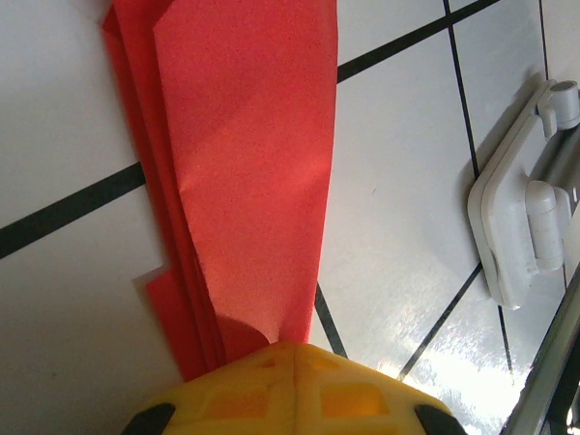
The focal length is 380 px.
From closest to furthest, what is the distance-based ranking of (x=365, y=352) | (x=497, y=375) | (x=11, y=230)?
(x=11, y=230)
(x=365, y=352)
(x=497, y=375)

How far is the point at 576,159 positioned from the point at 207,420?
0.20 meters

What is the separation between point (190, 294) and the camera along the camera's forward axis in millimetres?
75

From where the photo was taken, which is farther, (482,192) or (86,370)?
(482,192)

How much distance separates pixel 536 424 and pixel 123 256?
28.5 centimetres

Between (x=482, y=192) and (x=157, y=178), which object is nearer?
(x=157, y=178)

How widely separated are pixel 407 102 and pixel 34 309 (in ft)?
0.38

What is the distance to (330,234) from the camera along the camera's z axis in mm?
104

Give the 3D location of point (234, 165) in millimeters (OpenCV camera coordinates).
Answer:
(-11, -10, 76)

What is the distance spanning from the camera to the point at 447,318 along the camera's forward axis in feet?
0.50

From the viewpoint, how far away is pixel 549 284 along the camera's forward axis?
242 millimetres

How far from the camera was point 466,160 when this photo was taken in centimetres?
15.4

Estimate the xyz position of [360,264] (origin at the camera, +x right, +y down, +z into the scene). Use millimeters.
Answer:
(21, 14, 113)

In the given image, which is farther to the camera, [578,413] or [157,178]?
[578,413]

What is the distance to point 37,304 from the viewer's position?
6.0 cm

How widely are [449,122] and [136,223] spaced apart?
12.1cm

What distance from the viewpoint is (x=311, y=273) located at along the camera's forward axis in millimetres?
94

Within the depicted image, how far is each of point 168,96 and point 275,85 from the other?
0.02 meters

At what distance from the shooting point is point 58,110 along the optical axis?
6.0cm

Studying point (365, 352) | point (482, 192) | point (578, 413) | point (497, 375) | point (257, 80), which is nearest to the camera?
point (257, 80)

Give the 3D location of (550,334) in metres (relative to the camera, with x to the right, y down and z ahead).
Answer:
(0.171, 0.077, 0.250)

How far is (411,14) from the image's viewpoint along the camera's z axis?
123 mm

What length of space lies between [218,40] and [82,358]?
0.204 ft
